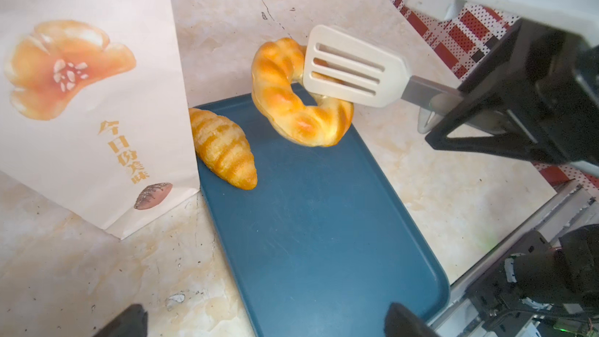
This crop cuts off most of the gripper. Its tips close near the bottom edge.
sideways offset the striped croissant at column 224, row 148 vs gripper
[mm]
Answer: 48 left
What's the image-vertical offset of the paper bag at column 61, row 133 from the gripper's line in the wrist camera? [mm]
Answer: 47 up
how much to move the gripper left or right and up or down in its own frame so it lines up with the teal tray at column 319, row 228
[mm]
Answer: 77 right, 120 down
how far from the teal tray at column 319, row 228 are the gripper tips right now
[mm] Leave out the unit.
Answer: 255
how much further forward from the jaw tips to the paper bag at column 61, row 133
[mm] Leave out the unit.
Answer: 75
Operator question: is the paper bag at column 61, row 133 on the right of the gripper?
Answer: No
